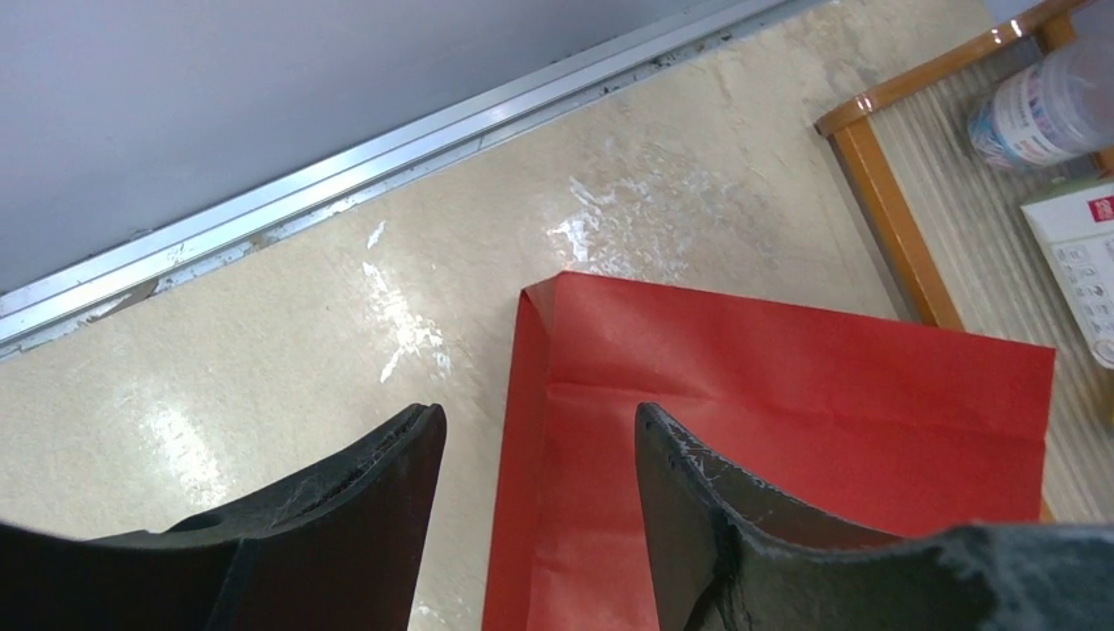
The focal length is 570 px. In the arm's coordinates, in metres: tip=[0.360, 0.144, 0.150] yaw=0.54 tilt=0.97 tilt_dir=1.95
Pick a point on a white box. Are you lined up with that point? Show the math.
White box: pixel (1069, 216)
Spot straight below the gripper: (487, 398)
Gap right in the image: about 0.316 m
Gap up in the image: about 0.100 m
Image right, in the arm's axes = (cos(yaw), sin(yaw)) = (cos(0.54), sin(0.54)) = (0.858, 0.514)
Image up, in the arm's axes = (-sin(yaw), cos(yaw)) = (-0.514, 0.858)
Move = gap right * image right + gap up * image up = 0.316 * (0.858, 0.514) + 0.100 * (-0.514, 0.858) = (0.220, 0.248) m
Goal = tip + move = (0.360, 0.144) + (0.220, 0.248) = (0.580, 0.392) m
Distance to move = sqrt(0.220^2 + 0.248^2) = 0.332 m
Lined up (within 0.02 m)? 0.332 >= 0.02, so no
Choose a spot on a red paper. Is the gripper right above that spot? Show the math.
Red paper: pixel (879, 413)
Spot straight below the gripper: (487, 398)
Gap right in the image: about 0.145 m
Gap up in the image: about -0.004 m
Image right, in the arm's axes = (cos(yaw), sin(yaw)) = (cos(0.54), sin(0.54)) = (0.858, 0.514)
Image up, in the arm's axes = (-sin(yaw), cos(yaw)) = (-0.514, 0.858)
Move = gap right * image right + gap up * image up = 0.145 * (0.858, 0.514) + (-0.004) * (-0.514, 0.858) = (0.126, 0.071) m
Goal = tip + move = (0.360, 0.144) + (0.126, 0.071) = (0.486, 0.215) m
Distance to move = sqrt(0.126^2 + 0.071^2) = 0.145 m
Lined up (within 0.02 m)? 0.145 >= 0.02, so no
